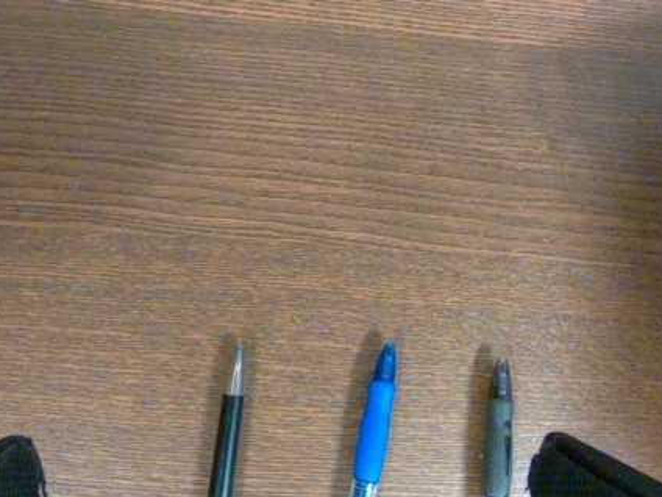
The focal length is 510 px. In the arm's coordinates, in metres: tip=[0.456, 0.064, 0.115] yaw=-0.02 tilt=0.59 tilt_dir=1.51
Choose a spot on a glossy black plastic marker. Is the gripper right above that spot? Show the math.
Glossy black plastic marker: pixel (228, 424)
Going straight down, the gripper lands at: (283, 400)
Error right in the image ≈ -0.023 m
Error up in the image ≈ -0.009 m
Image right, in the arm's axes = (cos(yaw), sin(yaw)) = (cos(-0.02), sin(-0.02)) = (1.000, -0.020)
Image up, in the arm's axes = (-sin(yaw), cos(yaw)) = (0.020, 1.000)
Move = error right * image right + error up * image up = -0.023 * (1.000, -0.020) + (-0.009) * (0.020, 1.000) = (-0.023, -0.009) m
New position = tip + move = (0.456, 0.064) + (-0.023, -0.009) = (0.433, 0.055) m
Distance to move = sqrt((-0.023)^2 + (-0.009)^2) = 0.025 m
Lined up (within 0.02 m)? 0.025 >= 0.02, so no
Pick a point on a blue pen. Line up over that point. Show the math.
Blue pen: pixel (375, 430)
Going straight down, the gripper lands at: (283, 400)
Error right in the image ≈ 0.037 m
Error up in the image ≈ -0.010 m
Image right, in the arm's axes = (cos(yaw), sin(yaw)) = (cos(-0.02), sin(-0.02)) = (1.000, -0.020)
Image up, in the arm's axes = (-sin(yaw), cos(yaw)) = (0.020, 1.000)
Move = error right * image right + error up * image up = 0.037 * (1.000, -0.020) + (-0.010) * (0.020, 1.000) = (0.037, -0.011) m
New position = tip + move = (0.456, 0.064) + (0.037, -0.011) = (0.493, 0.053) m
Distance to move = sqrt(0.037^2 + (-0.011)^2) = 0.039 m
Lined up already (within 0.02 m)? 0.039 >= 0.02, so no
